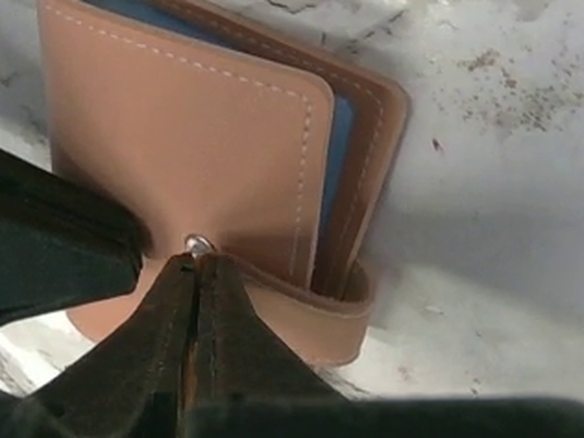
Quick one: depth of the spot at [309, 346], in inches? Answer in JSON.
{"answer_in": 6.0}
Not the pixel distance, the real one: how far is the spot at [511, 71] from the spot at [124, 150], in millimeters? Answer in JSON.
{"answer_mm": 77}
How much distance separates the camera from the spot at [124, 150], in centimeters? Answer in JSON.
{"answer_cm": 14.9}
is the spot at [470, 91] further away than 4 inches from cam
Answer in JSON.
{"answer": true}
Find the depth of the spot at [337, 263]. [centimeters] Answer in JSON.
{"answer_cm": 15.7}
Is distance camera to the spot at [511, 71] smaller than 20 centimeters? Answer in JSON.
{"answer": true}
